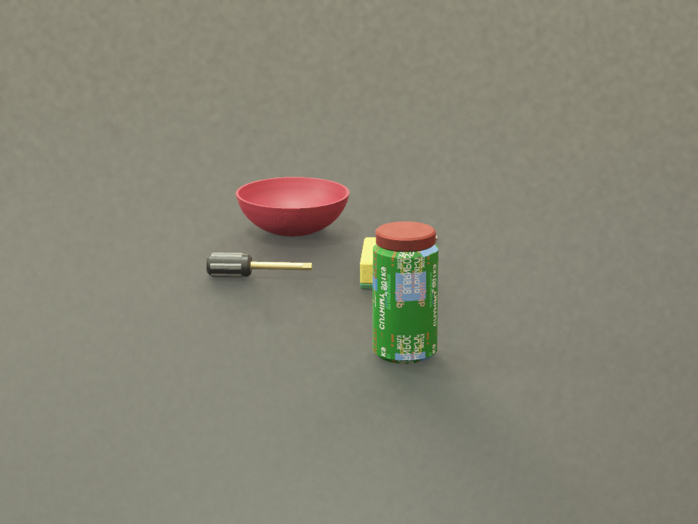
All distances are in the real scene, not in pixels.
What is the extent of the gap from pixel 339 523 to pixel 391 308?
0.40 metres

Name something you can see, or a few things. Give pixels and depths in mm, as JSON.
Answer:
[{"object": "jar", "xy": [405, 292], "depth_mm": 2347}, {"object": "screwdriver", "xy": [244, 265], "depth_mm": 2635}]

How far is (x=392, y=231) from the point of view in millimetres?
2354

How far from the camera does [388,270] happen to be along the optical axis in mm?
2344

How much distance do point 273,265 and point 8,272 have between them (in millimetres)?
310

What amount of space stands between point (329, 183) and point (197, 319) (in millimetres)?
411

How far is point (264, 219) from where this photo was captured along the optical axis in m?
2.77

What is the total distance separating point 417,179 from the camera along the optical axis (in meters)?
3.04

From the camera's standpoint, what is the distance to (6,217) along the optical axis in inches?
113.46

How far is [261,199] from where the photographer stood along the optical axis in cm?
286.3

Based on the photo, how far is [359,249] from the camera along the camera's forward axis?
2749 millimetres

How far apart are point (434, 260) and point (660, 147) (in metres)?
0.92

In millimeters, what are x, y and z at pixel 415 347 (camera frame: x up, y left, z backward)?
(-88, -68, -2366)

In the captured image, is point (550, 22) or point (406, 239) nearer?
point (406, 239)

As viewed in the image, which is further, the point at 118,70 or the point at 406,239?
the point at 118,70

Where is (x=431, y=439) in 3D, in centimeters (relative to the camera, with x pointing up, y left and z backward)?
(-16.8, -7.8, -218.1)

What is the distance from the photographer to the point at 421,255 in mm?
2340

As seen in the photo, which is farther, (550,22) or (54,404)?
(550,22)
